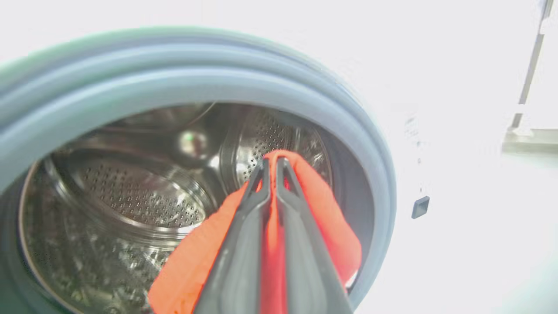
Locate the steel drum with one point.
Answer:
[131, 192]

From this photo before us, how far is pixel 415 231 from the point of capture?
0.795 ft

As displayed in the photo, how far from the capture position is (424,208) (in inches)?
9.24
